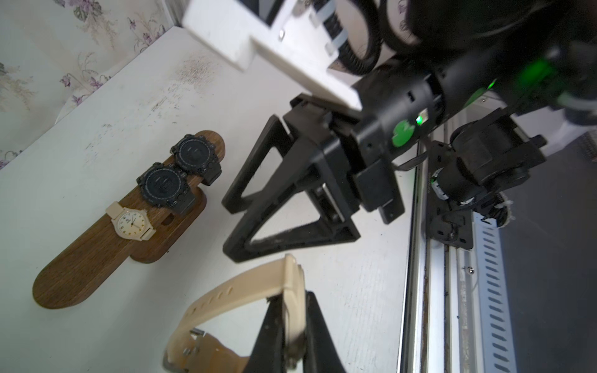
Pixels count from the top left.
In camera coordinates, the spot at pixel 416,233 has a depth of 34.7cm.
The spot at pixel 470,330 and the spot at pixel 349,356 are 17.1cm apart.
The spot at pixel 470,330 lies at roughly 28.5cm from the camera.
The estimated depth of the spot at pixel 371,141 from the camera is 9.3cm.
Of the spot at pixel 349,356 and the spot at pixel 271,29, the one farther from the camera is the spot at pixel 349,356.
